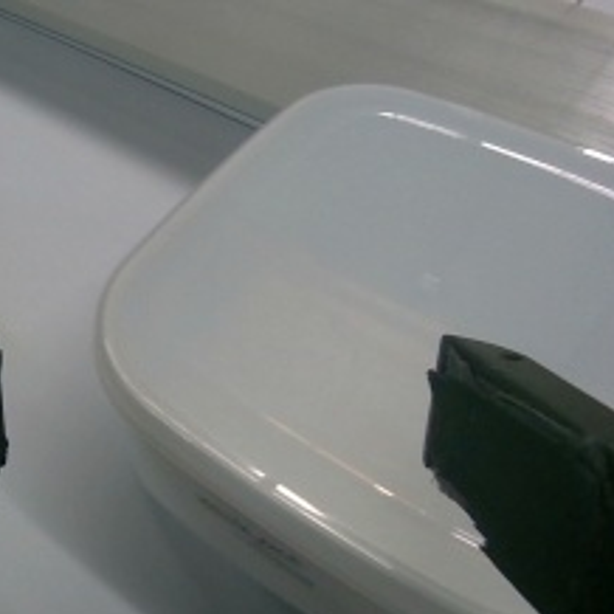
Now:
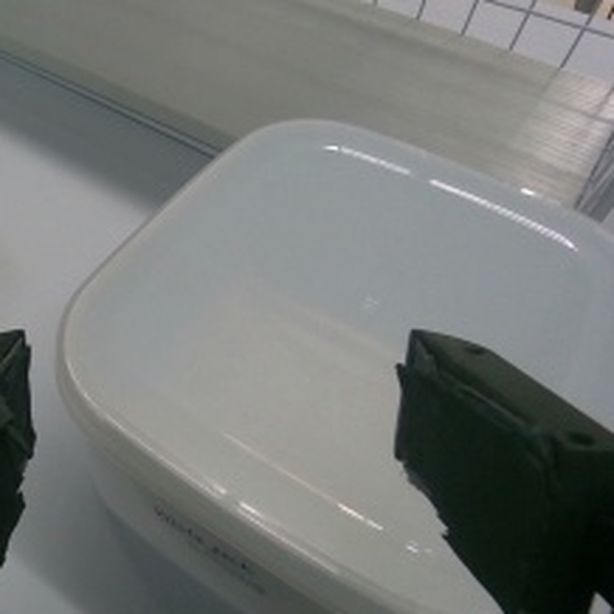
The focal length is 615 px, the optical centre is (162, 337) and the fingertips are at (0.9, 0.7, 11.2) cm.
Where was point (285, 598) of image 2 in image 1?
[333, 590]
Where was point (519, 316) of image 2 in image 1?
[592, 293]
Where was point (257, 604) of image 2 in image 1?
[307, 597]
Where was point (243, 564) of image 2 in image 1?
[291, 556]
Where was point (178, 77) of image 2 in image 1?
[219, 45]
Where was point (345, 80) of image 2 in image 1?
[396, 42]
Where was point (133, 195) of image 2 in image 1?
[175, 171]
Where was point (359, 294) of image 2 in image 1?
[413, 272]
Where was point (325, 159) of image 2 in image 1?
[377, 127]
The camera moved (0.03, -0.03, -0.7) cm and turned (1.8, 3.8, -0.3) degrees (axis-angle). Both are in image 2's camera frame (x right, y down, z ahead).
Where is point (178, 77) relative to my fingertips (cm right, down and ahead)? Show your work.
In image 1: (219, 45)
Lens distortion: small
Without the rotation = (219, 45) rotated by (-1.8, -3.8, 0.3) degrees = (179, 70)
Disparity in y = 70 - 77 = -7 px, too small to triangulate
Depth ≈ 28.6 cm
Right of the camera = (x - centre x) × depth / focal length = (178 - 162) × 28.6 / 615 = 0.7 cm
Down from the camera = (y - centre y) × depth / focal length = (77 - 337) × 28.6 / 615 = -12.1 cm
From the fingertips = (right, down, depth) - fingertips = (0.7, -12.1, 28.6) - (0.9, 0.7, 11.2) = (-0.2, -12.8, 17.4) cm
If I closed now, would that point be between the fingertips? no
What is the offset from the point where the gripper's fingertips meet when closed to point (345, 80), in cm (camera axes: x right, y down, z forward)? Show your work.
In image 1: (396, 42)
Lens distortion: small
Without the rotation = (396, 42) rotated by (-1.8, -3.8, 0.3) degrees = (349, 73)
Disparity in y = 73 - 80 = -7 px, too small to triangulate
Depth ≈ 28.9 cm
Right of the camera ≈ 8.7 cm
Down from the camera ≈ -12.2 cm
From the fingertips = (right, down, depth) - fingertips = (8.7, -12.2, 28.9) - (0.9, 0.7, 11.2) = (7.8, -12.9, 17.7) cm
If I closed now, would that point be between the fingertips? no
